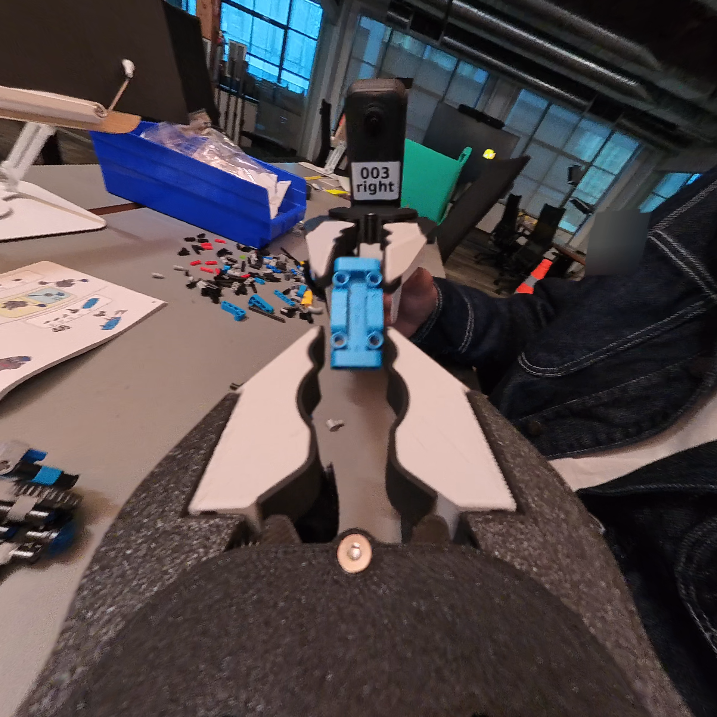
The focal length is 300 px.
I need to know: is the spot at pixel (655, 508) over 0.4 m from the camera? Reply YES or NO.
NO
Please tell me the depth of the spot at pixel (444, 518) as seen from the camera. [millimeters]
around 64 mm
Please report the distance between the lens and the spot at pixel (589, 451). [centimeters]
around 28.7 cm
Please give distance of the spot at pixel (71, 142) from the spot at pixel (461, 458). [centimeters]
around 395.9 cm
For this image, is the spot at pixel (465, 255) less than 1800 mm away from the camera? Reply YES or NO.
NO
